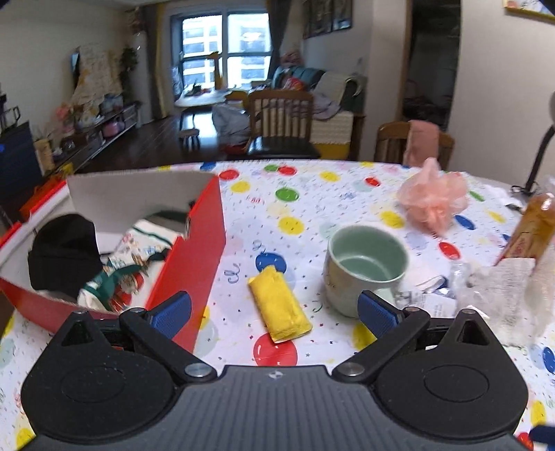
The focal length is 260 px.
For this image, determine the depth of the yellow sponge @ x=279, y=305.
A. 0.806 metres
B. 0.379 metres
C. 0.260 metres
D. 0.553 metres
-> C. 0.260 metres
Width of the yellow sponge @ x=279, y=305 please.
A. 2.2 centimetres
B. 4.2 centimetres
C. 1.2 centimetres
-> B. 4.2 centimetres
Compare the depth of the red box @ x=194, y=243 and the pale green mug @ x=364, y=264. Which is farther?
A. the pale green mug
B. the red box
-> A. the pale green mug
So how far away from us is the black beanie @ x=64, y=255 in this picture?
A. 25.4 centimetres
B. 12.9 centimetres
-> A. 25.4 centimetres
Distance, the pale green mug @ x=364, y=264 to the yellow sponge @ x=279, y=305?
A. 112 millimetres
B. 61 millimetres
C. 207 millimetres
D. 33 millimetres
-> A. 112 millimetres
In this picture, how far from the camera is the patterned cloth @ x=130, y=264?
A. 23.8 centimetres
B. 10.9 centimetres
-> A. 23.8 centimetres
